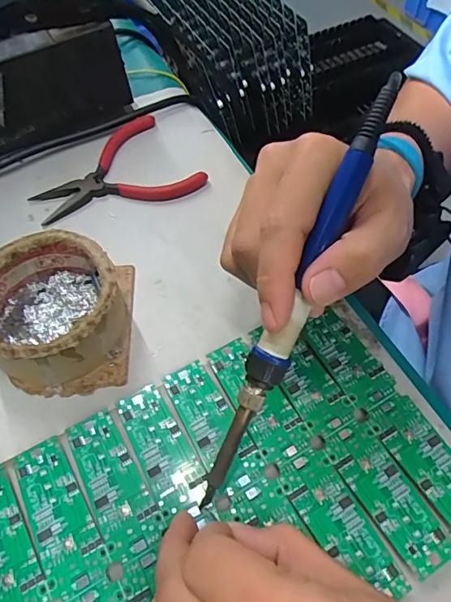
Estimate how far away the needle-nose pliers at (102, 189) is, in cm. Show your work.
Edges: (29, 200), (207, 174)
Physical size across the view: about 13.9 cm
Size in pixels = sqrt((207 - 29)^2 + (200 - 174)^2) = 180 px
Focal length: about 460 px
Distance = focal length * physical size / size in pixels = 460 * 13.9 / 180 = 35.5 cm
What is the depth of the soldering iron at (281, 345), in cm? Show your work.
Edges: (402, 76), (198, 508)
Physical size across the view: about 22.1 cm
Size in pixels = sqrt((402 - 198)^2 + (508 - 76)^2) = 478 px
Distance = focal length * physical size / size in pixels = 460 * 22.1 / 478 = 21.3 cm
